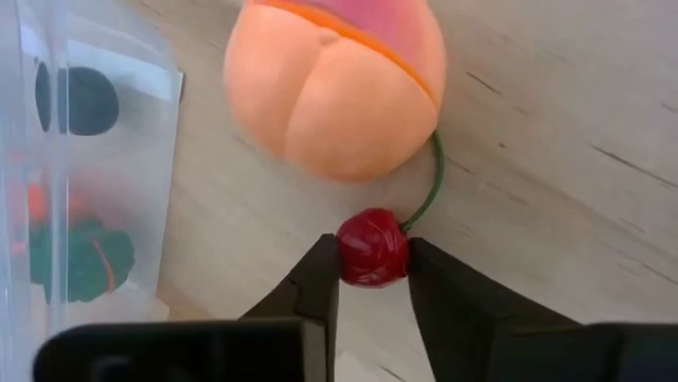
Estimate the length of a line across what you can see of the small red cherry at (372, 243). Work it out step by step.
Actual span: about 2.4 cm
Edges: (372, 208), (372, 287)
Apparent span = 287 - 208 = 79 px
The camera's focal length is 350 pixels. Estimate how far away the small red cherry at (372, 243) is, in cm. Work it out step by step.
Depth = focal length * actual span / apparent span = 350 * 2.4 / 79 = 10.6 cm
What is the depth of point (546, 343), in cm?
4.7
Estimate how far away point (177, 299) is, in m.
0.166
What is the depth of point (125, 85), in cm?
14.6
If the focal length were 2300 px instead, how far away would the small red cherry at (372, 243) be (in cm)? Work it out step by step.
Depth = focal length * actual span / apparent span = 2300 * 2.4 / 79 = 69.9 cm
